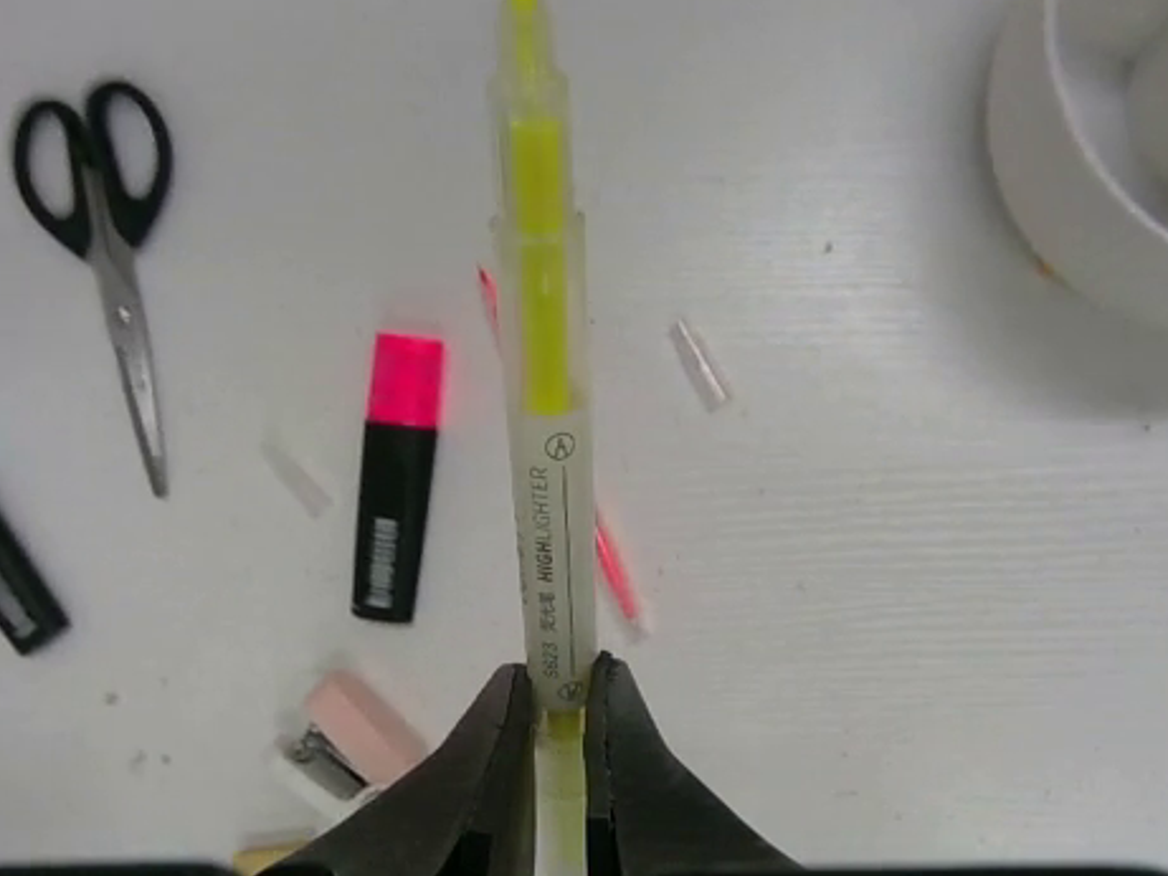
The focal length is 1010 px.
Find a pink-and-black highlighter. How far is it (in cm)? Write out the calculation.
Position in the image: (409, 363)
Endpoints: (380, 621), (412, 337)
Apparent size = sqrt((412 - 380)^2 + (621 - 337)^2) = 286 px
Actual size: about 10.4 cm
Distance from the camera = focal length * actual size / apparent size = 1010 * 10.4 / 286 = 36.7 cm
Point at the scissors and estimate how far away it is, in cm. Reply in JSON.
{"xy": [105, 224], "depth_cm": 38.1}
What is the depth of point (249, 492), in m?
0.38
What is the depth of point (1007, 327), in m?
0.34
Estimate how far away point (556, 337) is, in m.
0.11
